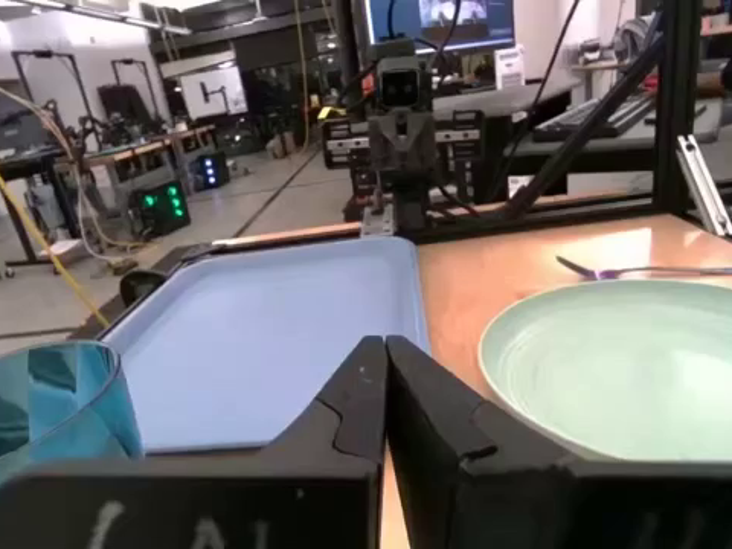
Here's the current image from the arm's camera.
1. How much farther from the viewer is the surface at (x=166, y=81) than the surface at (x=410, y=191), in cm? Digits only.
457.3
2. Depth reading at the surface at (x=712, y=177), in cm? Digits only.
69.4
3. What's the depth of the surface at (x=491, y=436) in this frame, in cm? Digits only.
6.4
4. Between the surface at (x=343, y=449) and the surface at (x=32, y=292), which is nearer the lens?
surface at (x=343, y=449)
5. depth from camera for the surface at (x=75, y=182)
I need it in cm. Digits only.
419.3
6. Calculate the distance from the surface at (x=32, y=292) to the surface at (x=712, y=177). I need it in cm. Digits only.
438.0
7. Tell me how far it is between the surface at (x=491, y=436) and the surface at (x=343, y=449). I need it in cm. Digits only.
1.9
